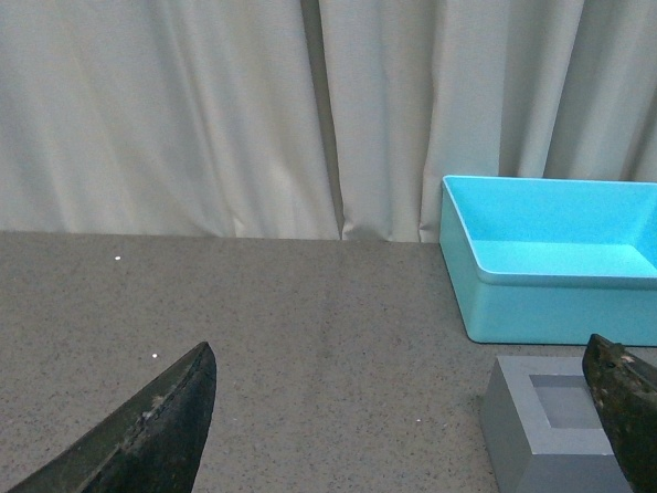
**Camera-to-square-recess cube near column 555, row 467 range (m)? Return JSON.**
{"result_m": 0.296}

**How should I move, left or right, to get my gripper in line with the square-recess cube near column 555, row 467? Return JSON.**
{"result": "right"}

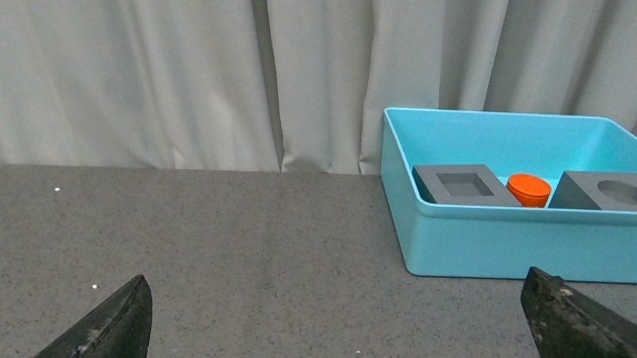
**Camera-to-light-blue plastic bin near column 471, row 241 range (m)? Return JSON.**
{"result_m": 0.452}

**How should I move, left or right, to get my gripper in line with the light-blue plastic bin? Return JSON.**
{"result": "right"}

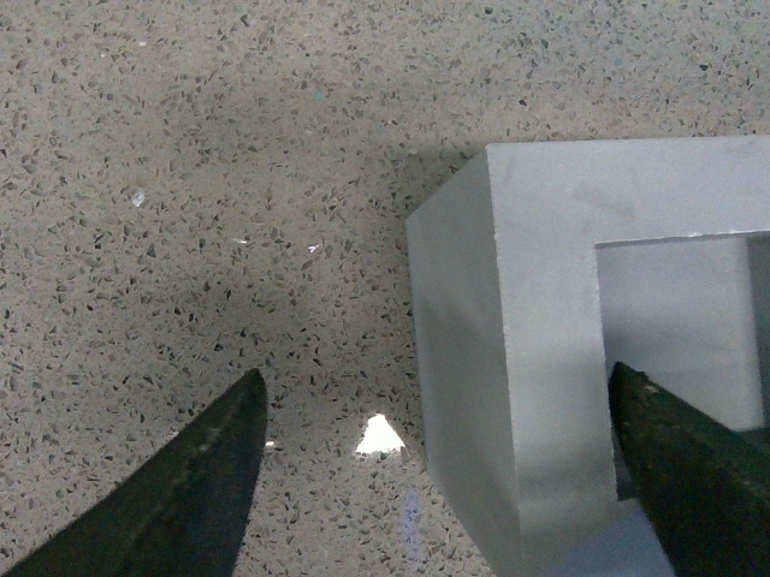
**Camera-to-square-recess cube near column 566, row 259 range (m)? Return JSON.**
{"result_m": 0.089}

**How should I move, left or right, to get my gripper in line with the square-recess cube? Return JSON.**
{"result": "right"}

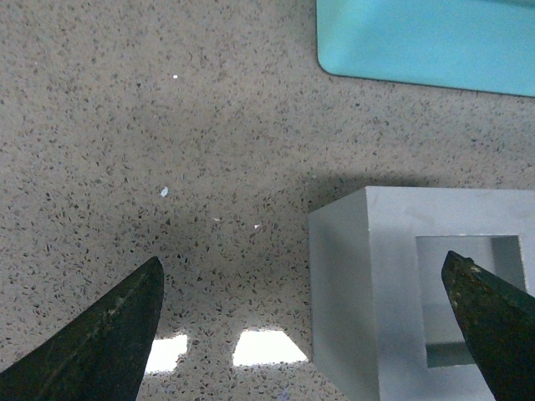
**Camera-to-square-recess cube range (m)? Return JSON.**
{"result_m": 0.120}

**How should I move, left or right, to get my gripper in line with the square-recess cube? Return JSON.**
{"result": "right"}

